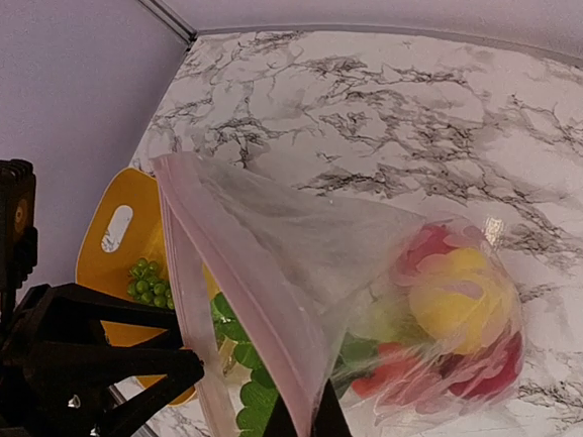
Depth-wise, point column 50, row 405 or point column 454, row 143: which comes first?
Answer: point column 50, row 405
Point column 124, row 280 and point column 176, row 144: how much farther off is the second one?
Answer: 9.6 cm
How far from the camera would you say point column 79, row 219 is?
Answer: 68.5 cm
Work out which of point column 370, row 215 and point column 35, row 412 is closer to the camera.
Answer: point column 35, row 412
